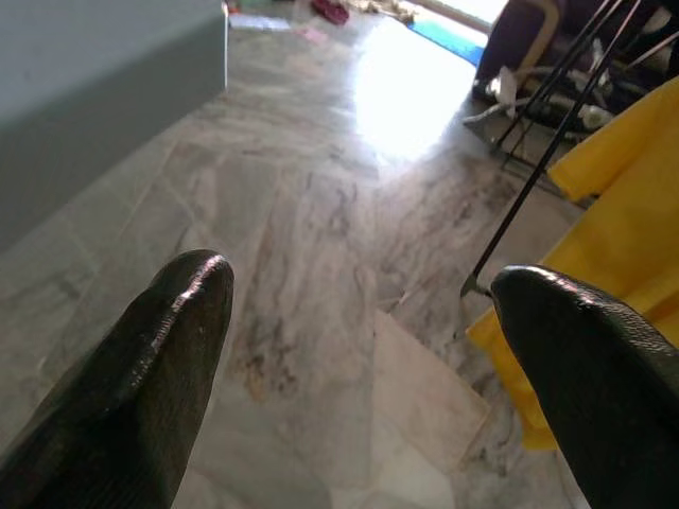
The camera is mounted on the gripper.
In this picture, how far from the camera is point (658, 345)? Use centimeters. 6.5 centimetres
Point (214, 361) vs point (164, 351), which is nearer the lens? Point (164, 351)
Which sits in front relative to the camera, point (18, 308) or point (181, 435)? Point (181, 435)
From point (658, 345), how far is point (18, 308)? Use centimeters. 102.1 centimetres
